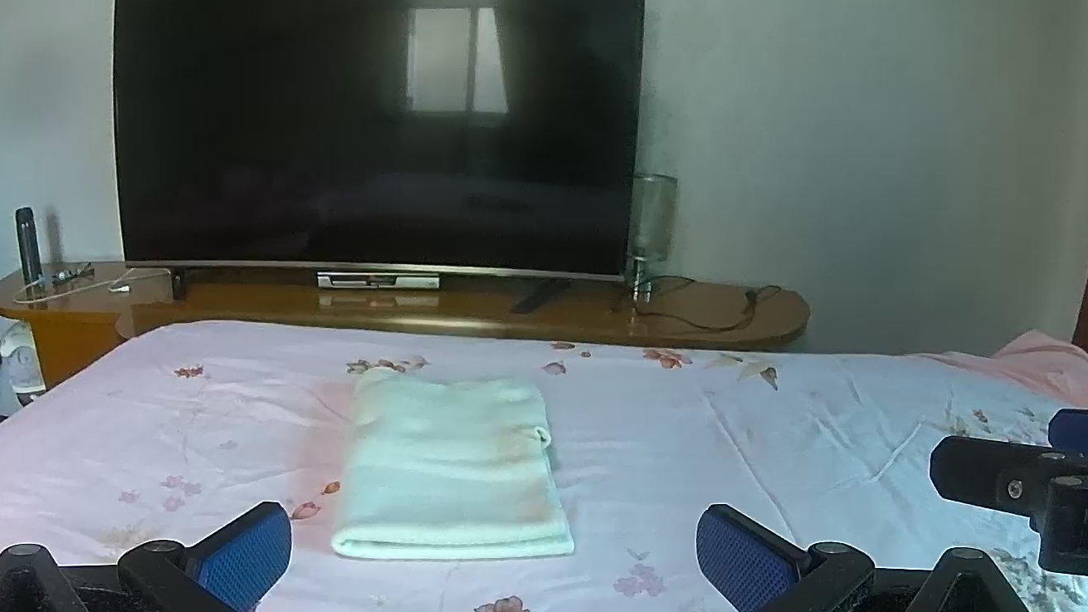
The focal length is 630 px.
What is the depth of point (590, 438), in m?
0.620
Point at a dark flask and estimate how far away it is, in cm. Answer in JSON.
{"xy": [26, 242], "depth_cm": 135.1}
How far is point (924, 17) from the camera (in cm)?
121.3
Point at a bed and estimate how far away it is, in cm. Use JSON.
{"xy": [81, 450], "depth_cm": 52.0}
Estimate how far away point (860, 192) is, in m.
1.426
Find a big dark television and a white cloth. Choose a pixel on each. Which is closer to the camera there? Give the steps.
Big dark television: at (379, 118), depth ≈ 117.8 cm
White cloth: at (450, 467), depth ≈ 55.2 cm
Compare the depths: 55.2 < 117.8
Closer to the camera: white cloth
